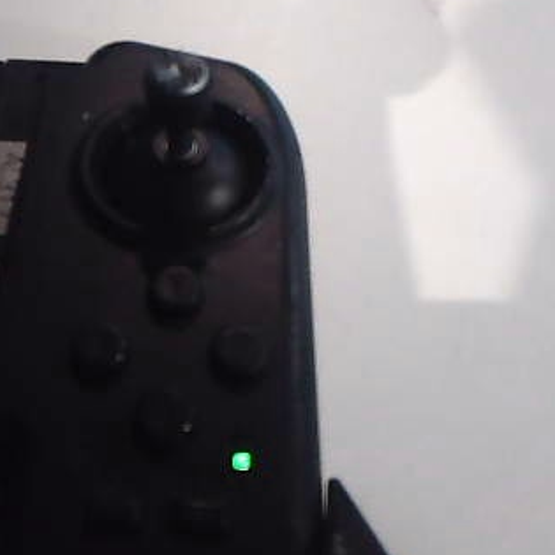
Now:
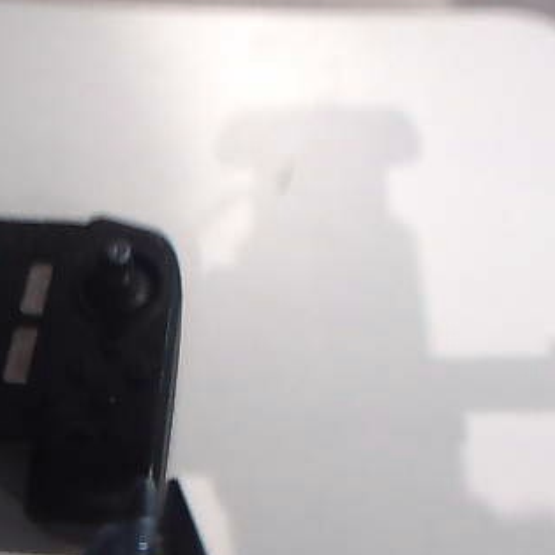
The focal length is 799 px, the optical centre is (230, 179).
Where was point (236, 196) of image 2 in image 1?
[351, 17]
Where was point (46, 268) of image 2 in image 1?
[13, 149]
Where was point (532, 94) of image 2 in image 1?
out of view
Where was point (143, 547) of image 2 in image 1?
on the gripper
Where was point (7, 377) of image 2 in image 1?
out of view
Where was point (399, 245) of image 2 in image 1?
out of view
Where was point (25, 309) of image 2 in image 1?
out of view
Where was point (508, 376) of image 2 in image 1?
out of view
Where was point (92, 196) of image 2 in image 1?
[94, 23]
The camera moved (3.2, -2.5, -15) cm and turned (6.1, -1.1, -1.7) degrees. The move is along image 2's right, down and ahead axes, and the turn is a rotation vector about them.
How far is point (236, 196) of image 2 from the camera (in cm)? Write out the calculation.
Match in image 1: (351, 17)
Lens distortion: small
Corrected for the turn = (351, 17) rotated by (-6.1, 1.1, 1.7) degrees = (368, 107)
Shift in x = 368 - 236 = 132 px
Pixels from centre = 368 - 230 = 138 px
Depth = (focal length · move right - pixels from centre · move ahead) / shift = (799 · 3.2 - 138 · (-15)) / 132 = (2556.8 - (-2070)) / 132 = 4626.8 / 132 = 35.1 cm
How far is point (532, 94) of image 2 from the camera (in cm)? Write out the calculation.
Match in image 1: out of view, so can't triangulate
Depth ≈ 39.9 cm
